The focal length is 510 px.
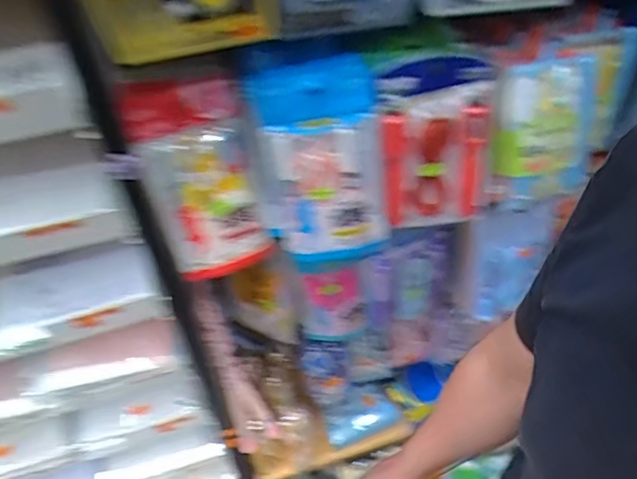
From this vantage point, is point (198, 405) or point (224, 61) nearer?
point (224, 61)

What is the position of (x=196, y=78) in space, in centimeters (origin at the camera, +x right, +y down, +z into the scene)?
(-16.0, -21.1, 66.8)

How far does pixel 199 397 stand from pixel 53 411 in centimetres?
21.8

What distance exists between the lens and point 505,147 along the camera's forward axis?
2.413 feet

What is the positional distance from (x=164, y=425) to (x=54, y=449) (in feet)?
0.595

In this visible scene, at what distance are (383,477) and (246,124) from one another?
50.8 cm

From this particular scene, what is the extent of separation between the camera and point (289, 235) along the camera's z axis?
75.2 centimetres

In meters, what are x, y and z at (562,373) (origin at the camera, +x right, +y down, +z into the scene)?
(0.139, 0.076, 0.291)

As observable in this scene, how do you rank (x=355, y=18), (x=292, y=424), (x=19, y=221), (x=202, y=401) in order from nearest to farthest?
(x=19, y=221), (x=355, y=18), (x=202, y=401), (x=292, y=424)

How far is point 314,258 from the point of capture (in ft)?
2.518

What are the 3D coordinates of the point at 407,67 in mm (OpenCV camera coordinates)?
(124, -240, 713)

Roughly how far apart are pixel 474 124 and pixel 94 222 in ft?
1.659

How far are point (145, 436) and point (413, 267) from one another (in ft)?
1.821

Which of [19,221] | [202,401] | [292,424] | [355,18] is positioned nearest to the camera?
[19,221]

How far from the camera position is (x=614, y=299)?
0.906ft

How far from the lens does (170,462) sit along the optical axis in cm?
97.0

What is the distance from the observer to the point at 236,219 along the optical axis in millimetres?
714

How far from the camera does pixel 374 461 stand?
118.9 cm

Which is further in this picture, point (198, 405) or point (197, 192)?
point (198, 405)

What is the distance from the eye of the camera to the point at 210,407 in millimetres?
886

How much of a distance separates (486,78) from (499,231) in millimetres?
282

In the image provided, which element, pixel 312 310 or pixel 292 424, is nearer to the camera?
pixel 312 310

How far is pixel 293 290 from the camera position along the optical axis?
2.967 feet
